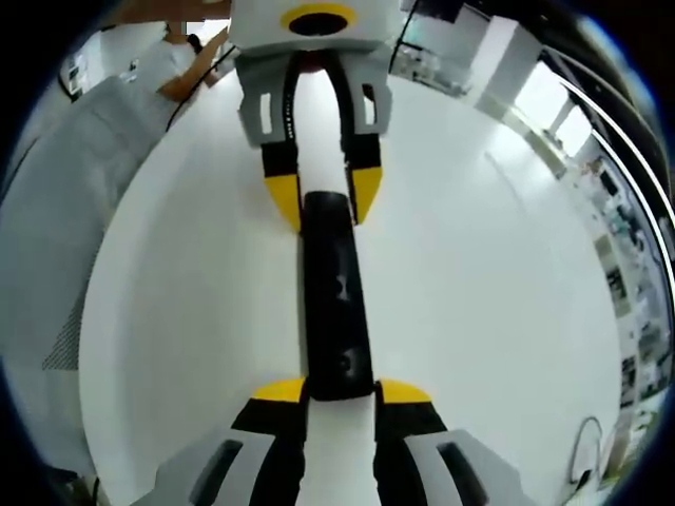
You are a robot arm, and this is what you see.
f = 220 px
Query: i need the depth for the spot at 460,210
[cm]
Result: The camera is 24 cm from the spot at 460,210.
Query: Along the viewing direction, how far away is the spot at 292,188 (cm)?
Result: Close to 14 cm.
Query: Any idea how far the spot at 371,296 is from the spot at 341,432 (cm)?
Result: Roughly 11 cm in a straight line.
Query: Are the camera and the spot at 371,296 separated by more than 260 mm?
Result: No.
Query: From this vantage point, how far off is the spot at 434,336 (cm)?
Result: Maybe 17 cm.
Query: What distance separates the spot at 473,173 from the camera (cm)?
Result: That's 29 cm.
